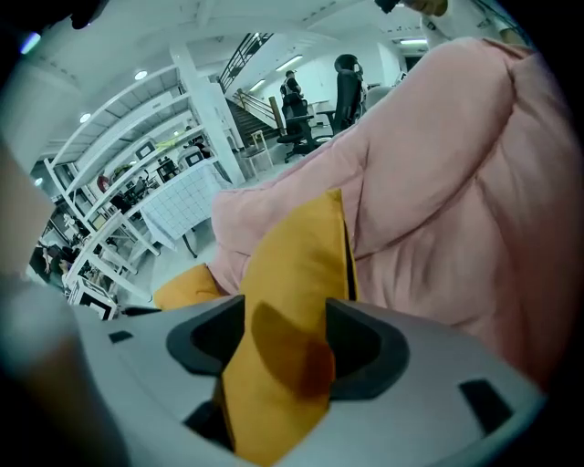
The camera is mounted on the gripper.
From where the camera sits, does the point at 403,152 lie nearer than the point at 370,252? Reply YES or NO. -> YES.
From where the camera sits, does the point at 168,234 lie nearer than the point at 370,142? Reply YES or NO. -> NO.
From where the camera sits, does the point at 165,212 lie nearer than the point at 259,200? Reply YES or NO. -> NO.
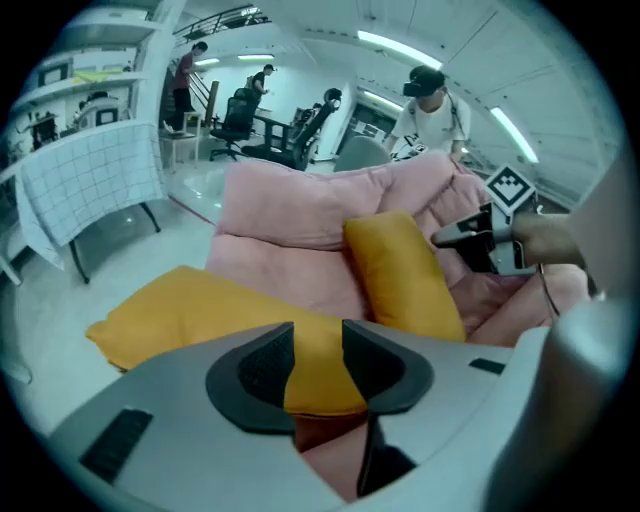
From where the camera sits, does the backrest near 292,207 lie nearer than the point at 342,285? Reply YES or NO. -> YES.
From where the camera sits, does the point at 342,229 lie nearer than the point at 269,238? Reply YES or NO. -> NO.
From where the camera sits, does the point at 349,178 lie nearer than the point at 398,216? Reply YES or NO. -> NO.
